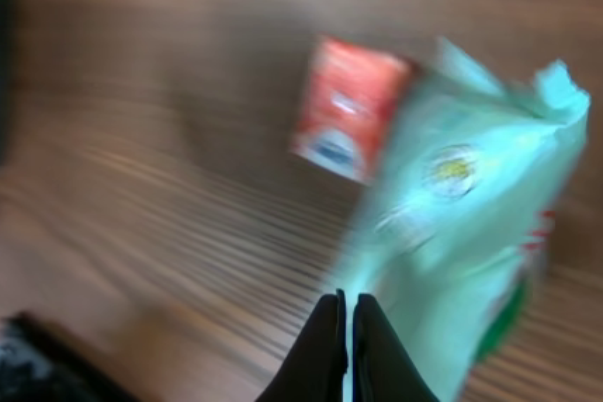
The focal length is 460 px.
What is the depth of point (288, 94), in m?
0.313
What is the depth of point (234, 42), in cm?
33.7
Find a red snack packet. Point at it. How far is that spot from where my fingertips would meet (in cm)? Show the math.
Where the fingertips would meet: pixel (347, 315), depth ≈ 9.5 cm
Red snack packet: pixel (357, 73), depth ≈ 25.4 cm
Ahead = object depth - fingertip depth = 25.4 - 9.5 = 15.9 cm
Right of the fingertips ≈ 0.5 cm
Down from the fingertips ≈ -7.6 cm
Total distance = √(ahead² + right² + down²) = √(15.9² + 0.5² + (-7.6)²) = 17.6 cm
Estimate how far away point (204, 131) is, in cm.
35.5
